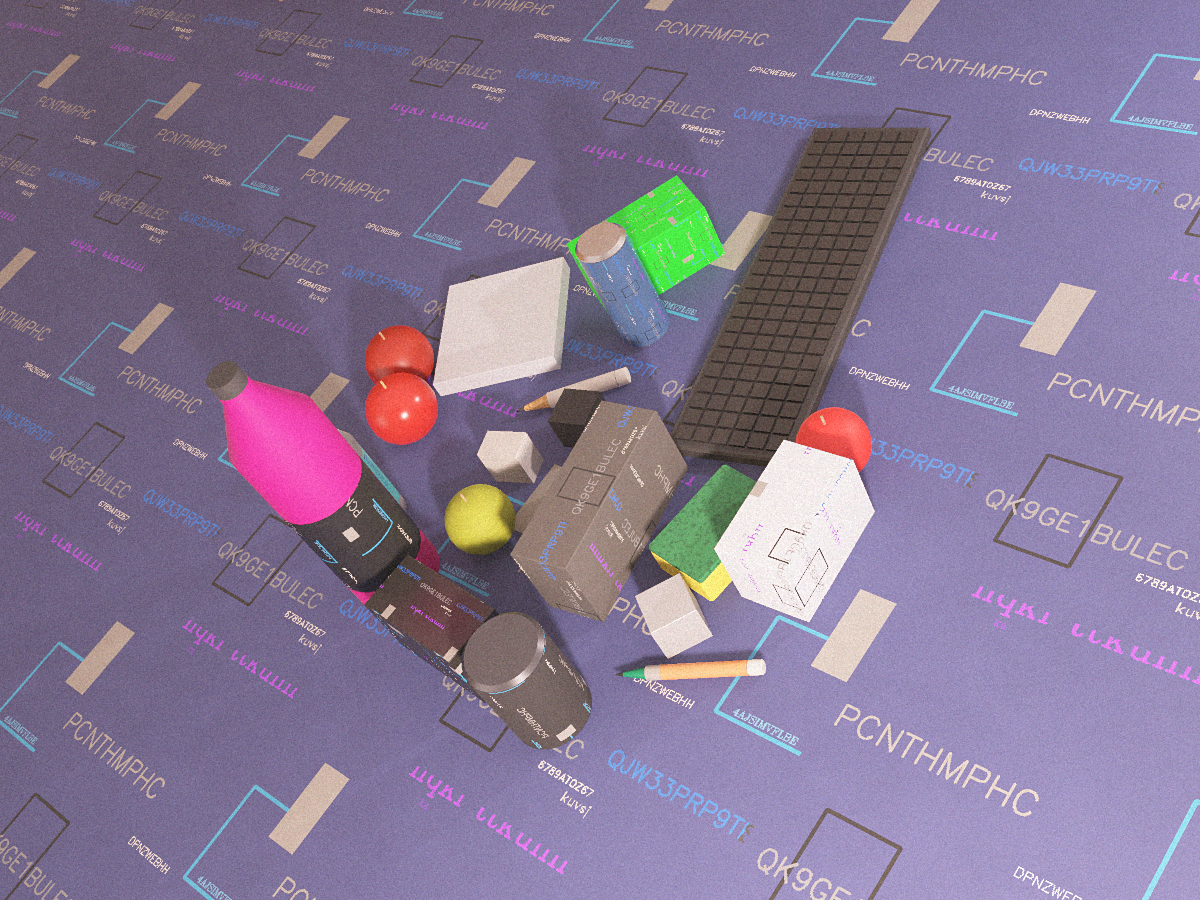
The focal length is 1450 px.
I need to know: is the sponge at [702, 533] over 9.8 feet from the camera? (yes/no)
no
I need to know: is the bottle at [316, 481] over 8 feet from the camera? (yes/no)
no
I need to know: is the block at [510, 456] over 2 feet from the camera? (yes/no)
yes
